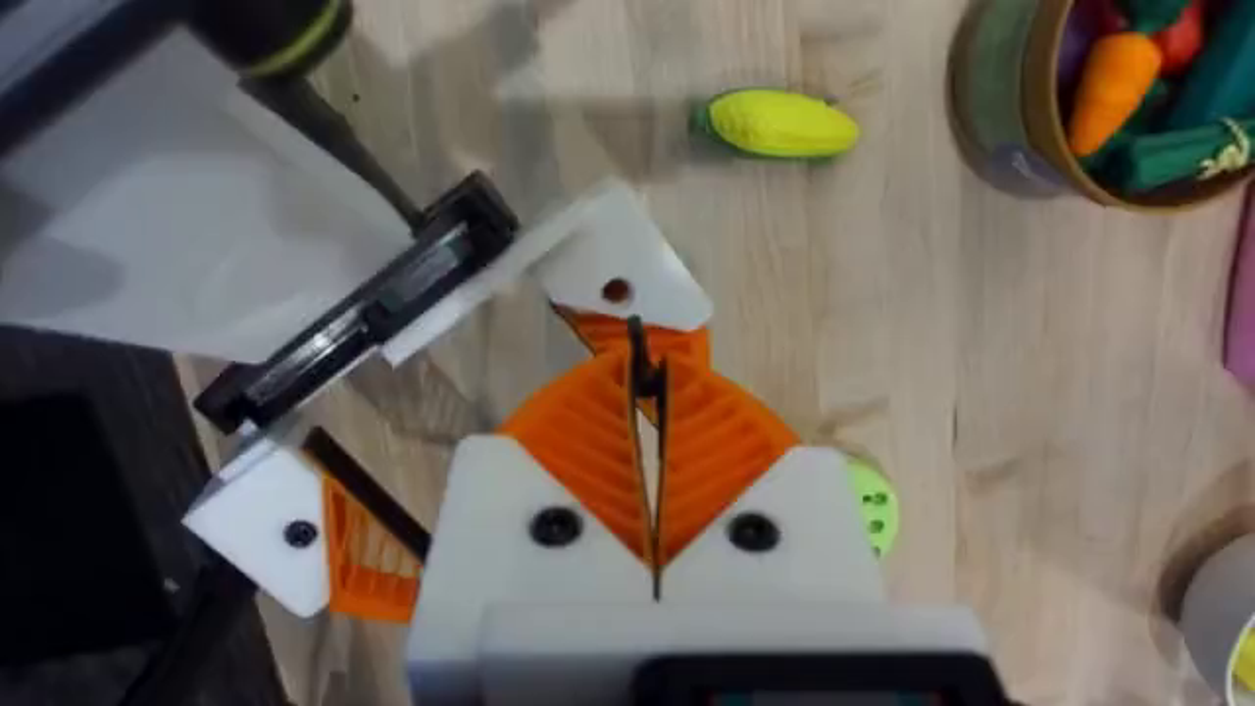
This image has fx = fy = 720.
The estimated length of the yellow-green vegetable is 8.7 cm.
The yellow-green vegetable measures 3.3 cm across.
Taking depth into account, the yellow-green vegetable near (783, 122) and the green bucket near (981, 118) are 10.6 cm apart.
